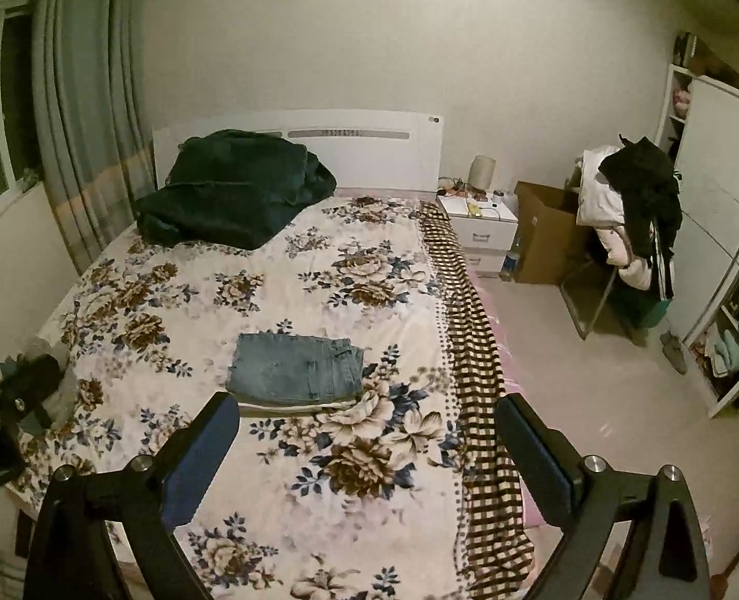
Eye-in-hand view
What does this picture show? It shows a bedroom seen from above a flower-patterned bed, with folded denim and a dark green bundle on it, a white nightstand and cardboard box beyond, and a chair piled with clothes on the right.
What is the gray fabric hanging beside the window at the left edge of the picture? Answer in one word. Curtain
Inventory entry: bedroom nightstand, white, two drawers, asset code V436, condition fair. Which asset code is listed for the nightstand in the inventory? The nightstand's asset code is V436.
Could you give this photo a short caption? A robot gripper reaches over a bed with a floral cover in a lived-in bedroom.
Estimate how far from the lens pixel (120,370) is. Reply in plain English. The distance from the camera to pixel (120,370) comes out to 827 mm.
